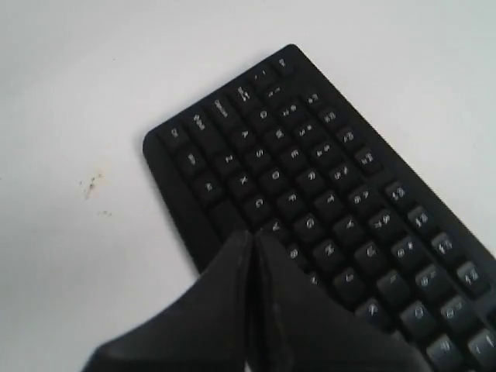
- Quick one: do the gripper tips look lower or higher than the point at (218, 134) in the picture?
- Lower.
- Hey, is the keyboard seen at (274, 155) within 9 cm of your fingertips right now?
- No.
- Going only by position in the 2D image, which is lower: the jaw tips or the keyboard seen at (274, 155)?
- The jaw tips.
